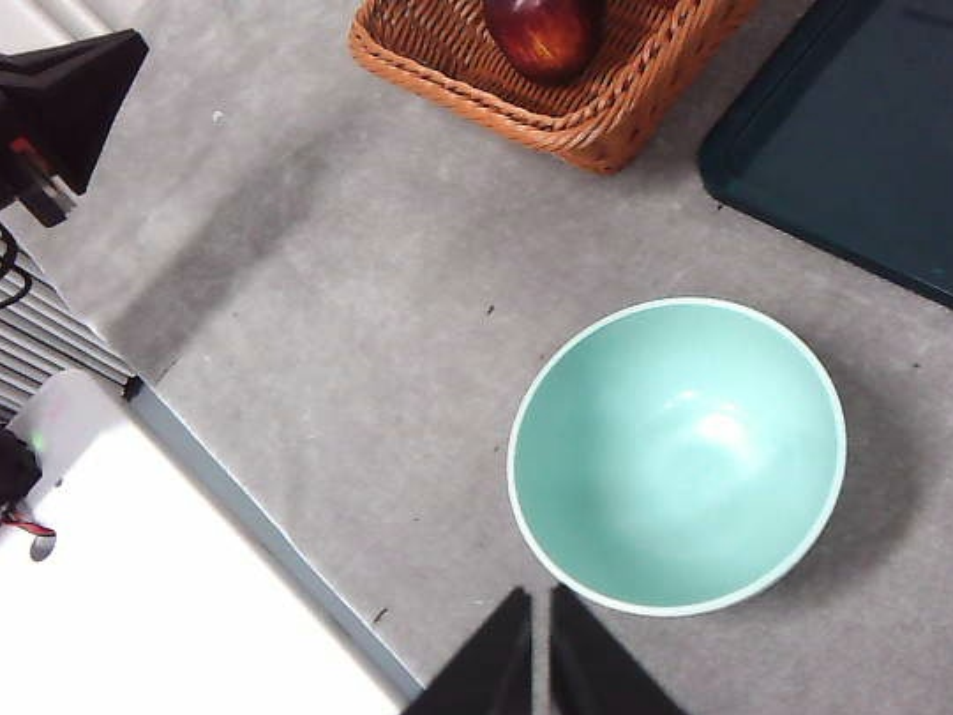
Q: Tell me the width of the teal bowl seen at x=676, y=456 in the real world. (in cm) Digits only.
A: 12.1
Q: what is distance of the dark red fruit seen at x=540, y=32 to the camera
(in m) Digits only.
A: 0.397
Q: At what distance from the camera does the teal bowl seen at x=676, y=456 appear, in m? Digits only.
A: 0.336
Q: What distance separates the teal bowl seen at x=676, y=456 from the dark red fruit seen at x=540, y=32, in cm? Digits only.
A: 22.5
